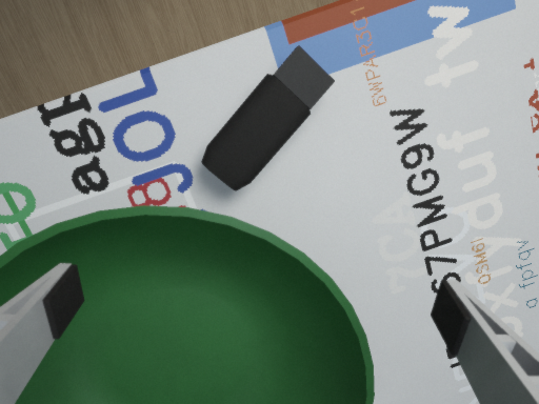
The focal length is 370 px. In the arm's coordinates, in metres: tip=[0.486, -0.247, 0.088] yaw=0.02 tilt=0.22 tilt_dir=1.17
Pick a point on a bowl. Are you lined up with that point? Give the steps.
Bowl: pixel (191, 315)
Where the gripper would land: (253, 247)
Error right in the image ≈ -0.024 m
Error up in the image ≈ -0.040 m
Image right, in the arm's axes = (cos(yaw), sin(yaw)) = (cos(0.02), sin(0.02)) = (1.000, 0.020)
Image up, in the arm's axes = (-sin(yaw), cos(yaw)) = (-0.020, 1.000)
Move = error right · image right + error up · image up = -0.024 · (1.000, 0.020) + (-0.040) · (-0.020, 1.000) = (-0.023, -0.040) m
New position = tip + move = (0.486, -0.247) + (-0.023, -0.040) = (0.463, -0.287) m
Distance to move = √((-0.023)² + (-0.040)²) = 0.046 m
Lined up (within 0.02 m)? 0.046 ≥ 0.02, so no
